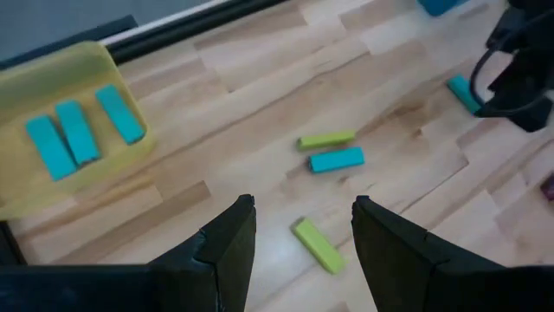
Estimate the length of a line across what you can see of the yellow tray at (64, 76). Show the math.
Real size ≈ 13.8 cm
Edge pixels: (24, 64), (82, 188)
Size in the image = √((82 - 24)² + (188 - 64)²) = 137 px
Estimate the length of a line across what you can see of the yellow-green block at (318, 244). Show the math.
Real size ≈ 7.8 cm
Edge pixels: (299, 223), (340, 270)
Size in the image = √((340 - 299)² + (270 - 223)²) = 62 px
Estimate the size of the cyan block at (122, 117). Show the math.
Real size ≈ 7.8 cm
Edge pixels: (103, 88), (138, 140)
Size in the image = √((138 - 103)² + (140 - 88)²) = 63 px
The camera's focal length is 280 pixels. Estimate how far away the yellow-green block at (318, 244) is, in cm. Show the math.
Depth = focal length · real size / size in the image = 280 · 7.8 / 62 = 35.2 cm
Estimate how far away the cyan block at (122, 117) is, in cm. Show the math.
Depth = focal length · real size / size in the image = 280 · 7.8 / 63 = 34.7 cm
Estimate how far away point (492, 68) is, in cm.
48.5
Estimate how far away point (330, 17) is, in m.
0.439
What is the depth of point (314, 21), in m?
0.433
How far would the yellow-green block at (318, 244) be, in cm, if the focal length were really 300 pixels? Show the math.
Depth = focal length · real size / size in the image = 300 · 7.8 / 62 = 37.7 cm
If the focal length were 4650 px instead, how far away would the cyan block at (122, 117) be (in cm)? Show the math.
Depth = focal length · real size / size in the image = 4650 · 7.8 / 63 = 575.7 cm
